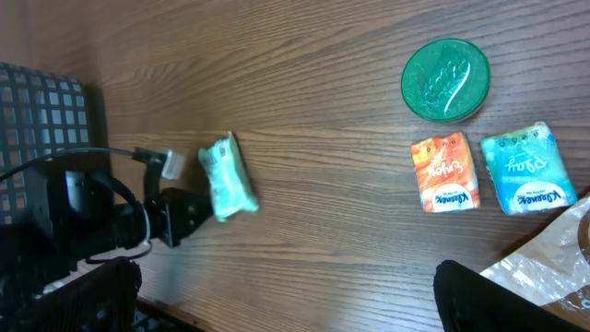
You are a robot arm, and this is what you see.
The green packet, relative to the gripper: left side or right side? Left
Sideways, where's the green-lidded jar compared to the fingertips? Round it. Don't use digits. Right: twelve centimetres
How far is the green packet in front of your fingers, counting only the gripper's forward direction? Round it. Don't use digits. Thirty-one centimetres
